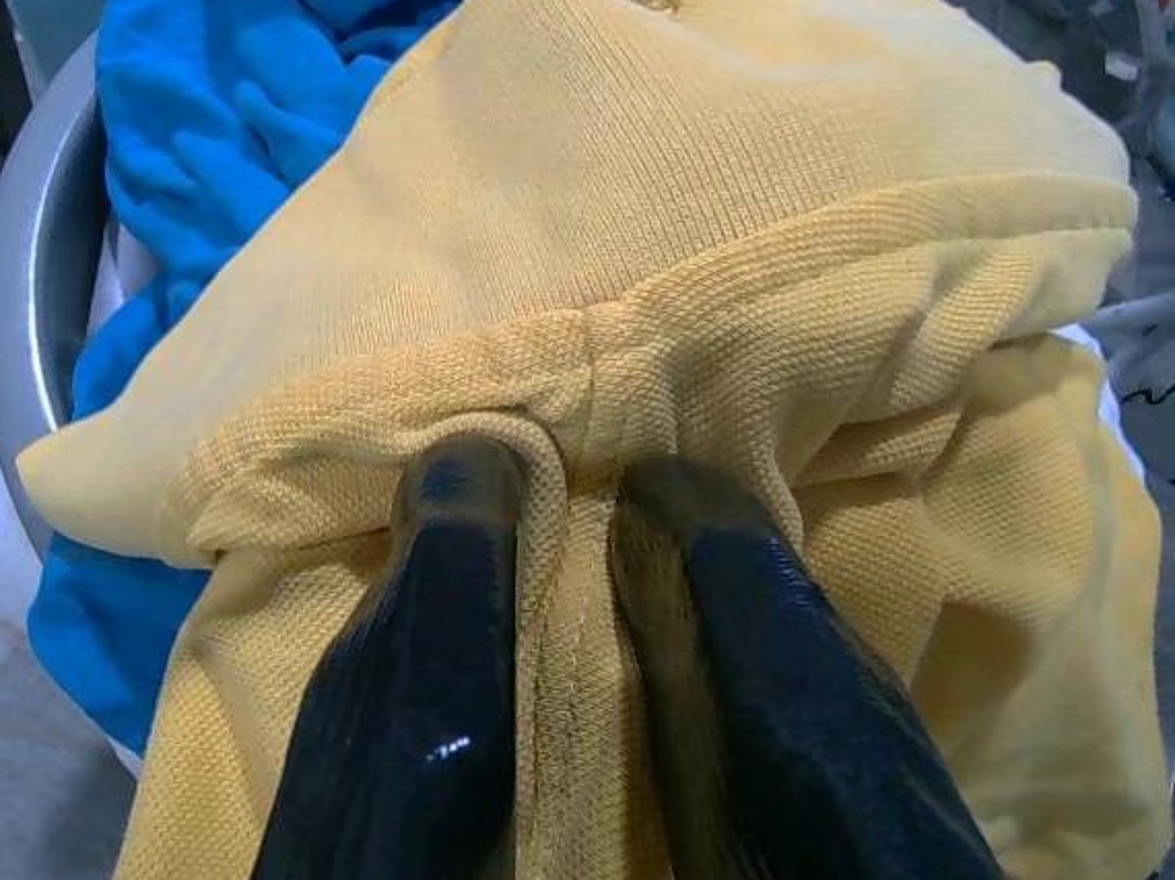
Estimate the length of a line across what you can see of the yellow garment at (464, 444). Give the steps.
True size ≈ 17.3 cm
Edge pixels: (21, 462), (1096, 419)
Size in pixels = √((1096 - 21)² + (462 - 419)²) = 1076 px
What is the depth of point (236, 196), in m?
0.170
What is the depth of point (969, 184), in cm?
10.3
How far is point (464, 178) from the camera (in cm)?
12.5
